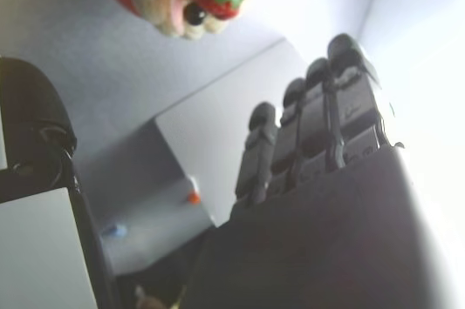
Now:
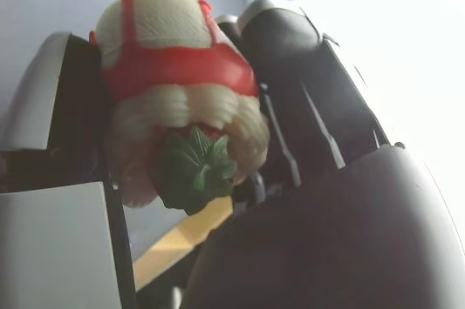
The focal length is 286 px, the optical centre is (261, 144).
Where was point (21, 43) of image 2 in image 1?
[171, 69]
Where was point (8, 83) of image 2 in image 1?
[146, 104]
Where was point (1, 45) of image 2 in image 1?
[154, 70]
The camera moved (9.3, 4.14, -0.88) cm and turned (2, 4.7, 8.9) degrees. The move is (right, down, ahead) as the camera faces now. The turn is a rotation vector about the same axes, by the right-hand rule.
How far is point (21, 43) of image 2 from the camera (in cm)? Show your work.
Match in image 1: (171, 69)
Lens distortion: small
Corrected for the turn = (171, 69) rotated by (-2, -4.7, -8.9) degrees = (135, 94)
Shift in x = 135 − 21 = 114 px
Pixels from centre = 135 − 261 = -126 px
Depth = (focal length × move right − pixels from centre × move ahead) ÷ shift = (286 × 9.3 − (-126) × (-0.88)) ÷ 114 = (2659.8 − 110.88) ÷ 114 = 2548.92 ÷ 114 = 22.4 cm
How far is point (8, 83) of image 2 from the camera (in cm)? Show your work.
Match in image 1: (146, 104)
Lens distortion: small
Corrected for the turn = (146, 104) rotated by (-2, -4.7, -8.9) degrees = (114, 134)
Shift in x = 114 − 8 = 106 px
Pixels from centre = 114 − 261 = -147 px
Depth = (focal length × move right − pixels from centre × move ahead) ÷ shift = (286 × 9.3 − (-147) × (-0.88)) ÷ 106 = (2659.8 − 129.36) ÷ 106 = 2530.44 ÷ 106 = 23.9 cm
